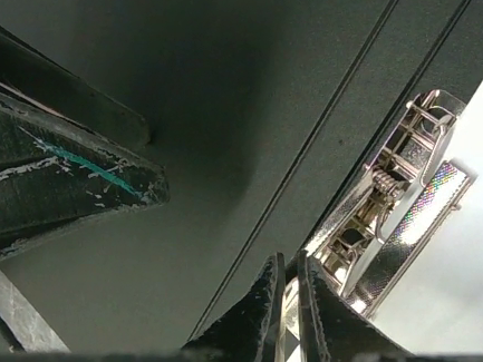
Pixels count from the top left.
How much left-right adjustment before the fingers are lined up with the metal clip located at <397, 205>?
right: 33 millimeters
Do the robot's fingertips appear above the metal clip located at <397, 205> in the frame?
no
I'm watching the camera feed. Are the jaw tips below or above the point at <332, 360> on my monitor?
above
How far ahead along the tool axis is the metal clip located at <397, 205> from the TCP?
17 millimeters
